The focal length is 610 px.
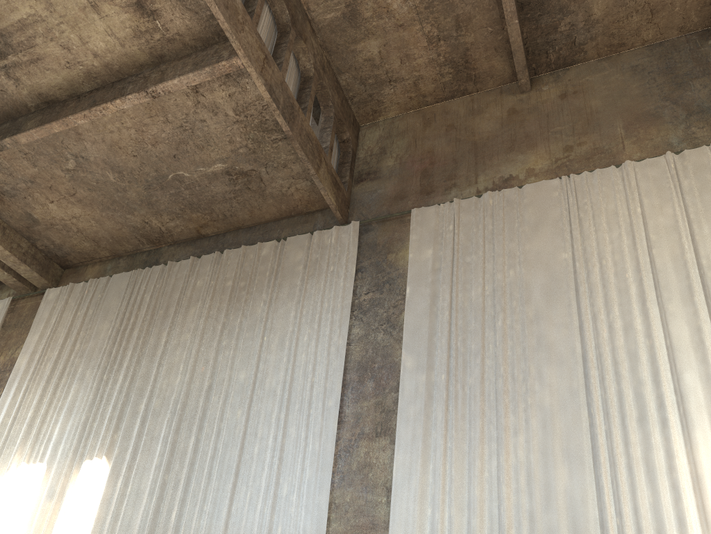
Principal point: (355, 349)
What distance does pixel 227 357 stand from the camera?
34.5 feet

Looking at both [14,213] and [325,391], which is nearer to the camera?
[325,391]

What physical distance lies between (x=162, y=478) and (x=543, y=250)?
6.84m

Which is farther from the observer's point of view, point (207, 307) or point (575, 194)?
point (207, 307)

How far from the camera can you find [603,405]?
25.0ft

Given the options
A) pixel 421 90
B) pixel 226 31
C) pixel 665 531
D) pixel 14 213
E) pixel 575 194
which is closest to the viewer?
pixel 665 531

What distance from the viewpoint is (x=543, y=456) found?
24.8 feet

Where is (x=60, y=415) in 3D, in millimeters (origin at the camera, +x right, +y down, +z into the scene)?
(-5544, 1233, 11450)

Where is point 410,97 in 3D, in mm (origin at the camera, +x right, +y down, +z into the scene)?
(1088, -4959, 12027)

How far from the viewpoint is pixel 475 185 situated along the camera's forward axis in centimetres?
1057

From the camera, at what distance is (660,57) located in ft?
34.2

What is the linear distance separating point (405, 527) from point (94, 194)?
8.90 m

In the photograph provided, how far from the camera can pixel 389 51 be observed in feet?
36.9

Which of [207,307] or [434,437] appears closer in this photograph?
[434,437]

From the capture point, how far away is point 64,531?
9945mm

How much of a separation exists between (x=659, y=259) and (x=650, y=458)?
9.44 ft

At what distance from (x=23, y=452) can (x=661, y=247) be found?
11.3 meters

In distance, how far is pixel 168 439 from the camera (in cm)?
1013

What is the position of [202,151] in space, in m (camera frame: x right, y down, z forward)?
(-2.71, -3.50, 10.82)

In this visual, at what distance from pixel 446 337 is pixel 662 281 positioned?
9.71 ft

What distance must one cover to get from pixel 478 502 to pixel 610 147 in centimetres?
620

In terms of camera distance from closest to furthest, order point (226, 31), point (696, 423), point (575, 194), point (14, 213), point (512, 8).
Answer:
point (696, 423)
point (226, 31)
point (575, 194)
point (512, 8)
point (14, 213)

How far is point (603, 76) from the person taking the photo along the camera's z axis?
10.7 m
